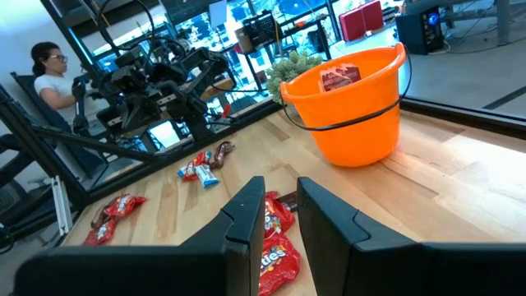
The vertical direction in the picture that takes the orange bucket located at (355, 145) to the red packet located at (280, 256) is down.
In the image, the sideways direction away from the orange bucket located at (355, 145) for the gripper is left.
